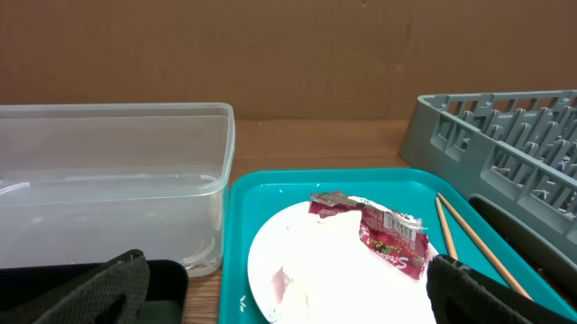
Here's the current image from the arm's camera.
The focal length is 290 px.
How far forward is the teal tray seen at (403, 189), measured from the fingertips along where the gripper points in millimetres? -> around 285 millimetres
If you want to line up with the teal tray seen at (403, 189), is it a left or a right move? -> right
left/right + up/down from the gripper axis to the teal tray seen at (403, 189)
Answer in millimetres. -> right by 161 millimetres, then down by 144 millimetres
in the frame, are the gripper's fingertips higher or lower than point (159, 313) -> higher
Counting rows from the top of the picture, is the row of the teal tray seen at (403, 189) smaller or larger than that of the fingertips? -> smaller
